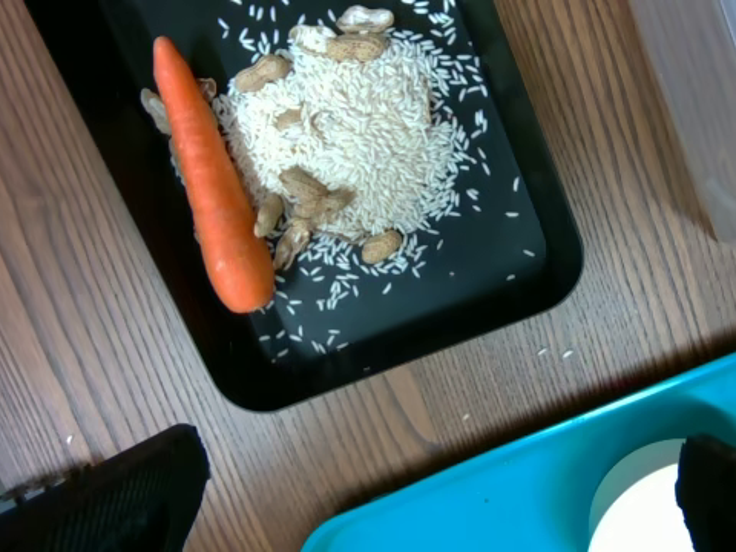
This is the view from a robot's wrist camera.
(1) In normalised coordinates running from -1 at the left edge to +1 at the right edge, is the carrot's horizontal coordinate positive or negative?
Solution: Negative.
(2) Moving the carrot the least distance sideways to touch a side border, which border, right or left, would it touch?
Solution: Left.
